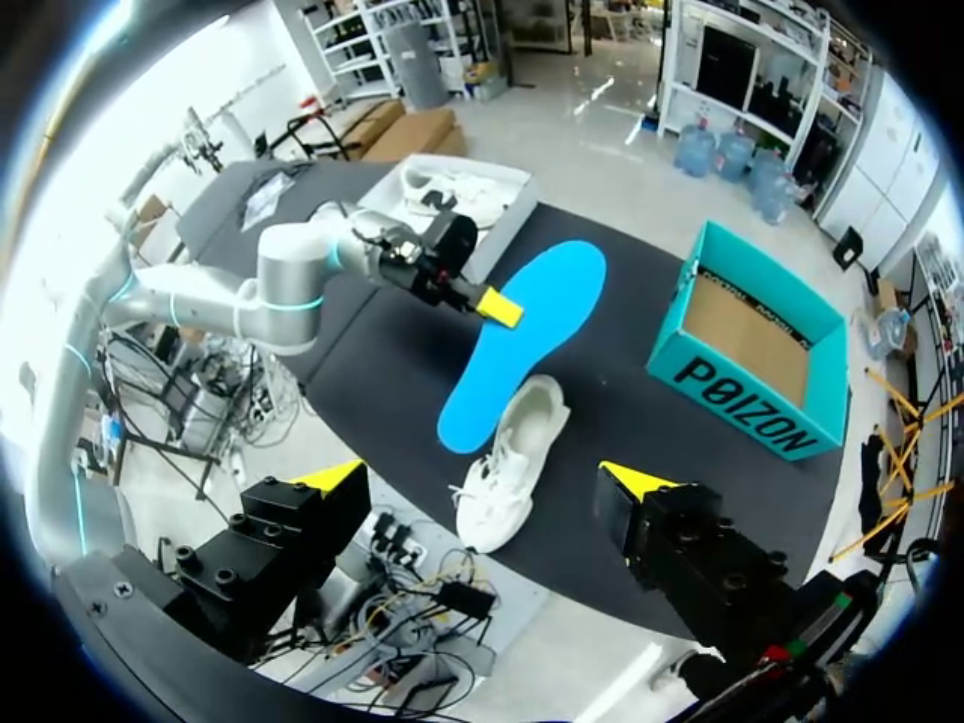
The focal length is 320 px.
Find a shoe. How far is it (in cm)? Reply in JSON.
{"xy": [493, 500], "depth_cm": 41.2}
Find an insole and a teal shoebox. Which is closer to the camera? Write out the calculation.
Insole: at (558, 286), depth: about 31.1 cm
Teal shoebox: at (750, 345), depth: about 49.5 cm
Compare the depths: 31.1 < 49.5
Closer to the camera: insole
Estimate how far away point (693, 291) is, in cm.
56.1
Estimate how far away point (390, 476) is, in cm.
52.4
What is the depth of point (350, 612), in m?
0.813
